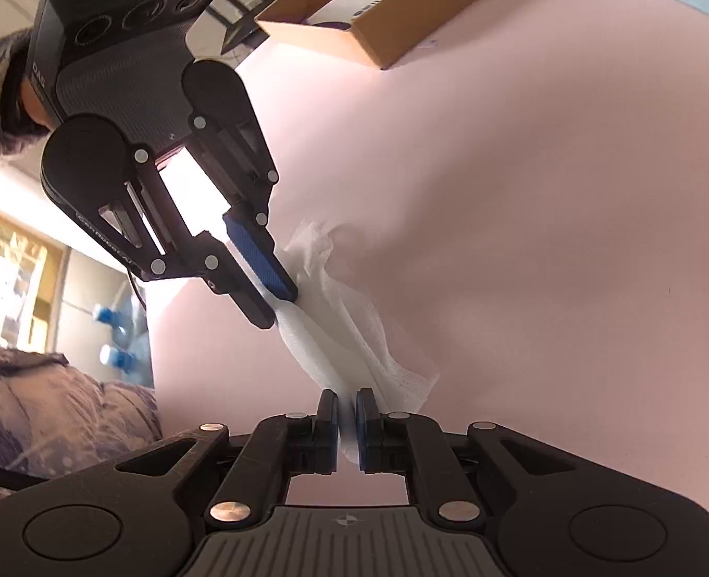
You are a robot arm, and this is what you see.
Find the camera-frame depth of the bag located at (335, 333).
16.6cm
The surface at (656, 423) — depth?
8.7cm
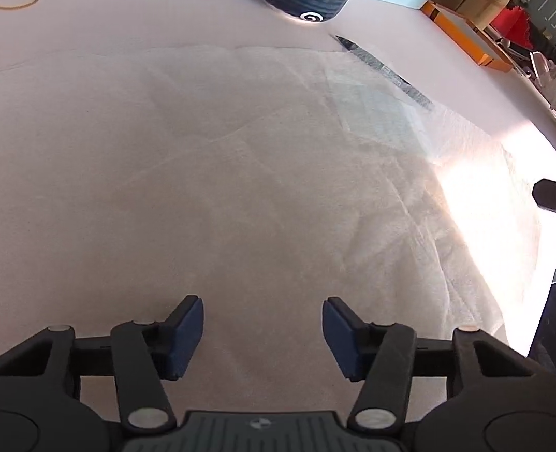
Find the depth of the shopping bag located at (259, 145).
24.5cm
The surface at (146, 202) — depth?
18.6cm
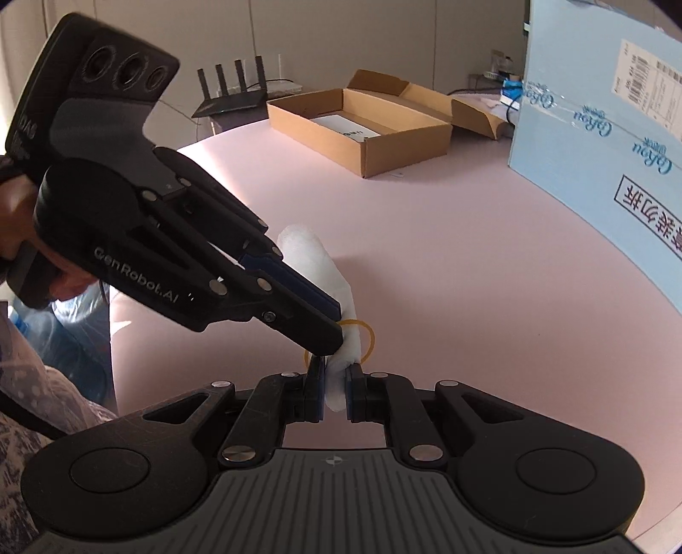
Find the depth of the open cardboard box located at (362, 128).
46.9cm
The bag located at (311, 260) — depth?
20.6cm
